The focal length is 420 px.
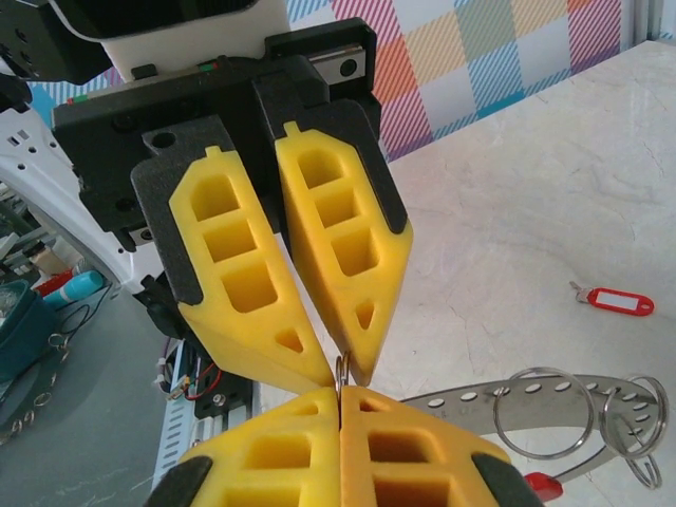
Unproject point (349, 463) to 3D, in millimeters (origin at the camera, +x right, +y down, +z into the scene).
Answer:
(2, 31, 61)

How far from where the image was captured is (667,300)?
13.76 inches

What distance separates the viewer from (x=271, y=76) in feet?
0.363

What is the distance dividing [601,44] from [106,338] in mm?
967

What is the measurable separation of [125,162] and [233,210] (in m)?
0.041

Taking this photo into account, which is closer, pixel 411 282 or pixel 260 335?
pixel 260 335

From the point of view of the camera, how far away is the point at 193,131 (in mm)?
105

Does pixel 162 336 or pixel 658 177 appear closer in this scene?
pixel 658 177

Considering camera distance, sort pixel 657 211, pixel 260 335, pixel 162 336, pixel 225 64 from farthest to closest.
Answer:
pixel 162 336, pixel 657 211, pixel 225 64, pixel 260 335

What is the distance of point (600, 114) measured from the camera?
1.859ft

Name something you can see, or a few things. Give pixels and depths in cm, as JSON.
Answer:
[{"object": "desk", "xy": [507, 201], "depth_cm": 51.9}]

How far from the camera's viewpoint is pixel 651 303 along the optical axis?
0.351 m

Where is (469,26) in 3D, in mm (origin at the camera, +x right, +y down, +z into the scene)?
(217, -362, 654)

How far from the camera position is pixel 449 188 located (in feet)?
1.919

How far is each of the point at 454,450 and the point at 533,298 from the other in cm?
38.4

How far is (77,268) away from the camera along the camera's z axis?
822 millimetres

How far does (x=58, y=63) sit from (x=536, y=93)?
2.274 feet

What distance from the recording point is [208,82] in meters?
0.109
